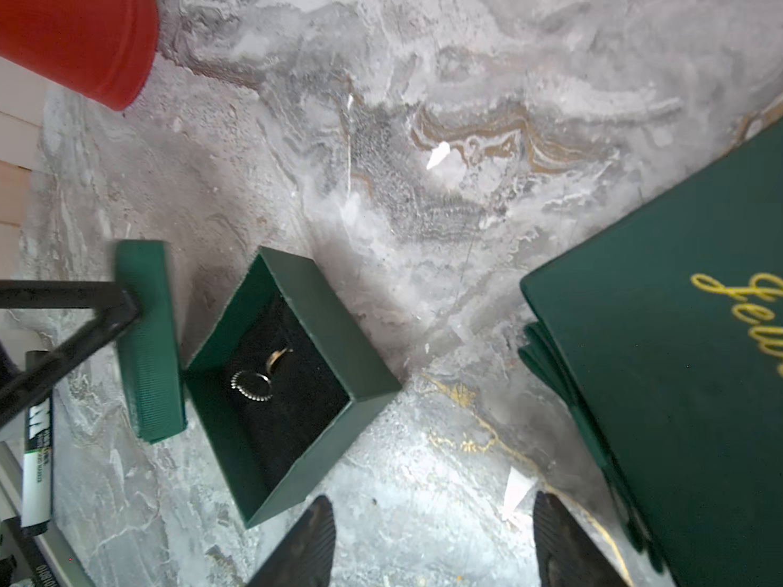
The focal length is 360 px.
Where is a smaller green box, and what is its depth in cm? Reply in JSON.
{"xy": [284, 276], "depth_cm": 15.0}
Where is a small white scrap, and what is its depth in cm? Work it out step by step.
Pixel: (520, 481)
Edge pixels: (502, 517), (523, 475)
Size in the image = sqrt((523 - 502)**2 + (517 - 475)**2) = 47 px
Actual size ~ 1.8 cm
Depth = focal length * actual size / size in the image = 360 * 1.8 / 47 = 13.8 cm
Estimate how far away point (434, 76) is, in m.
0.160
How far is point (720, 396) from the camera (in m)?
0.080
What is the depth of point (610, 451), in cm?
9.1
